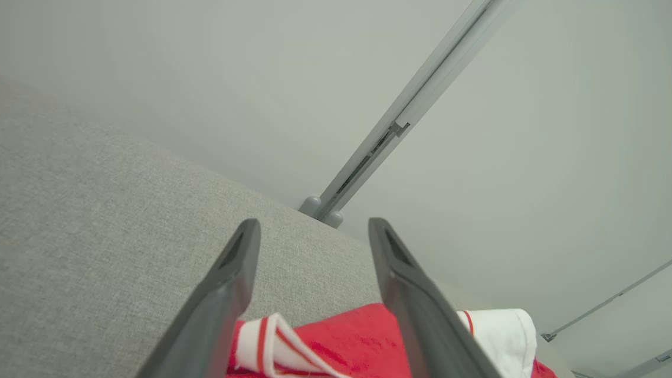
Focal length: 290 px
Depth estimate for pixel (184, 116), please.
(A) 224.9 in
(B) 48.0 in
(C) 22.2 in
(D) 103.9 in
C
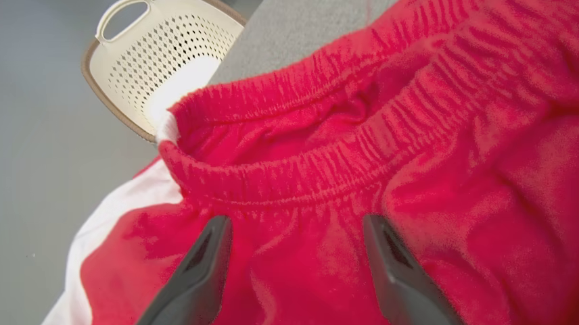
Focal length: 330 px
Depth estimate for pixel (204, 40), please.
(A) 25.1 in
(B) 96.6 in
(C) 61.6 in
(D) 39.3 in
A
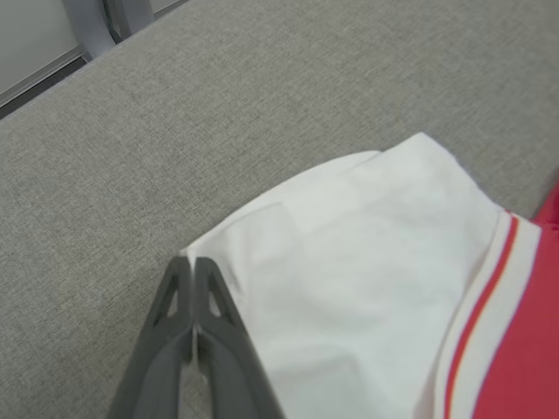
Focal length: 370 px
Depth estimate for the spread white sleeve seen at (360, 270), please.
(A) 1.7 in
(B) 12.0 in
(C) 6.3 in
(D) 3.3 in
C
